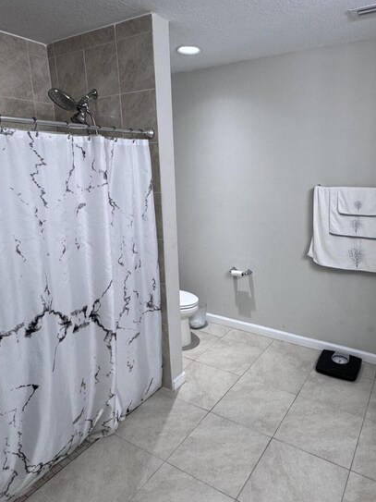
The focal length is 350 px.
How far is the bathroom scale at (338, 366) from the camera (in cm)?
249.8
